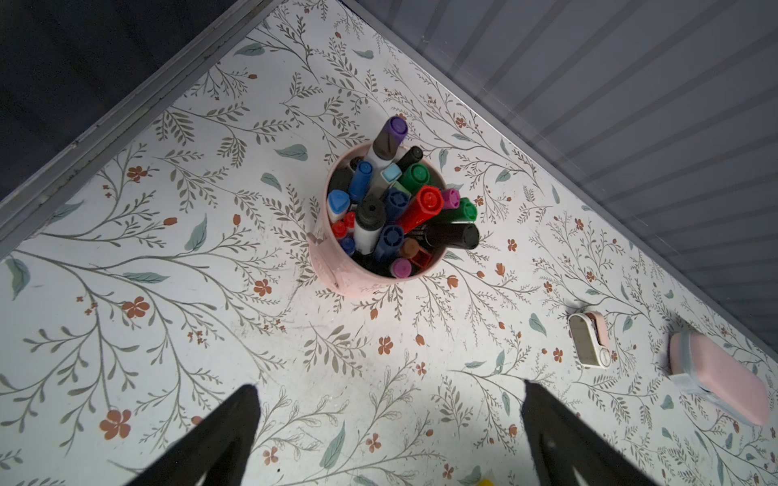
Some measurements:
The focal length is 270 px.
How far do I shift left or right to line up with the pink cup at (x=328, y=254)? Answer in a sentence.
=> The left-right offset of the pink cup at (x=328, y=254) with respect to the end effector is 0.039 metres left.
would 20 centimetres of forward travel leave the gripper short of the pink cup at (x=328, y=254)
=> Nope
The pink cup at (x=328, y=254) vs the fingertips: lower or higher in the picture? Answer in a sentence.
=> The pink cup at (x=328, y=254) is higher in the picture.
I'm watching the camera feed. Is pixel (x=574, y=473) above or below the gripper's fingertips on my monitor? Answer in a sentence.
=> In the camera image, pixel (x=574, y=473) is below the gripper's fingertips.
